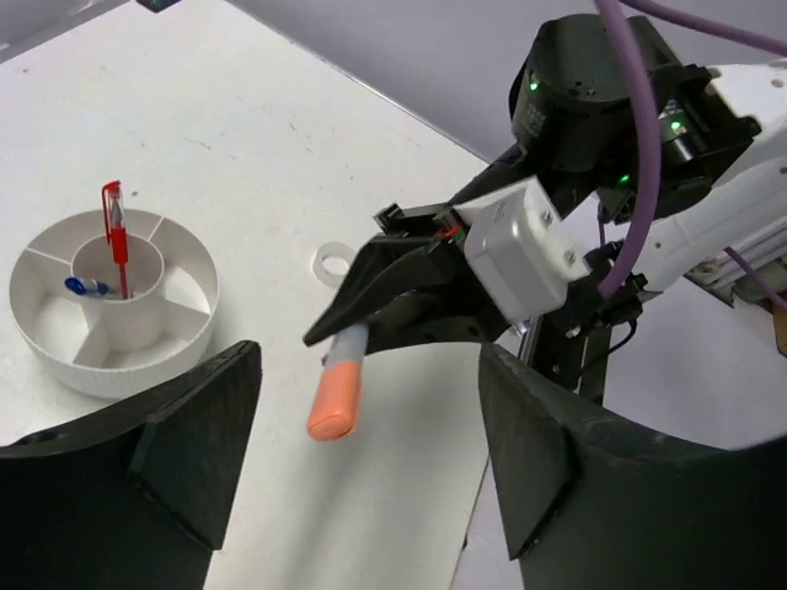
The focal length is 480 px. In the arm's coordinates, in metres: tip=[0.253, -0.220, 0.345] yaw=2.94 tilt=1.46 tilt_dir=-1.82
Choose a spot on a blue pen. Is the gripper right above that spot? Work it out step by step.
Blue pen: at (86, 288)
Where the gripper would land: (305, 436)
Error right in the picture ≈ -0.137 m
Error up in the picture ≈ 0.110 m
Picture right, in the arm's axes = (cos(yaw), sin(yaw)) = (cos(2.94), sin(2.94)) = (-0.980, 0.200)
Picture up, in the arm's axes = (-sin(yaw), cos(yaw)) = (-0.200, -0.980)
Move = error right * picture right + error up * picture up = -0.137 * (-0.980, 0.200) + 0.110 * (-0.200, -0.980) = (0.112, -0.135) m
Goal = tip + move = (0.253, -0.220) + (0.112, -0.135) = (0.365, -0.355) m
Distance to move = sqrt(0.112^2 + (-0.135)^2) = 0.175 m
Lined up (within 0.02 m)? 0.175 >= 0.02, so no
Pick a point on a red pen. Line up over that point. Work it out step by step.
Red pen: at (111, 193)
Where the gripper would land: (305, 436)
Error right in the picture ≈ -0.141 m
Error up in the picture ≈ 0.182 m
Picture right, in the arm's axes = (cos(yaw), sin(yaw)) = (cos(2.94), sin(2.94)) = (-0.980, 0.200)
Picture up, in the arm's axes = (-sin(yaw), cos(yaw)) = (-0.200, -0.980)
Move = error right * picture right + error up * picture up = -0.141 * (-0.980, 0.200) + 0.182 * (-0.200, -0.980) = (0.102, -0.207) m
Goal = tip + move = (0.253, -0.220) + (0.102, -0.207) = (0.355, -0.427) m
Distance to move = sqrt(0.102^2 + (-0.207)^2) = 0.231 m
Lined up already (within 0.02 m)? 0.231 >= 0.02, so no
